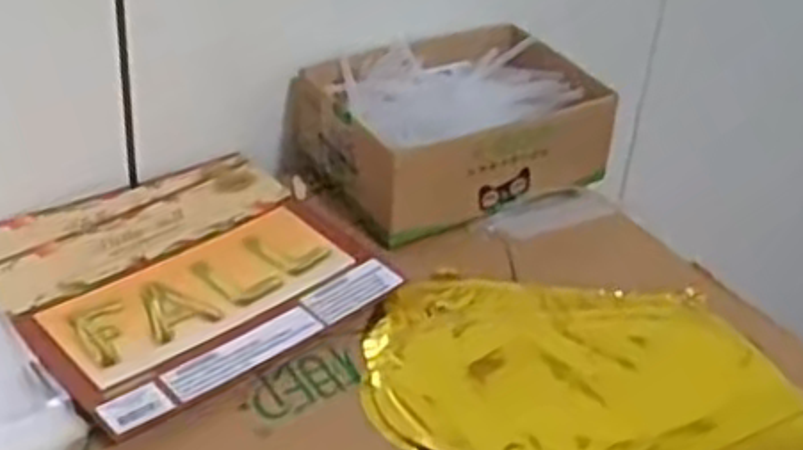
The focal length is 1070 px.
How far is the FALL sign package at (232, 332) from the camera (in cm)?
60.3
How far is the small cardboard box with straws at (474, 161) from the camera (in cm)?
73.0
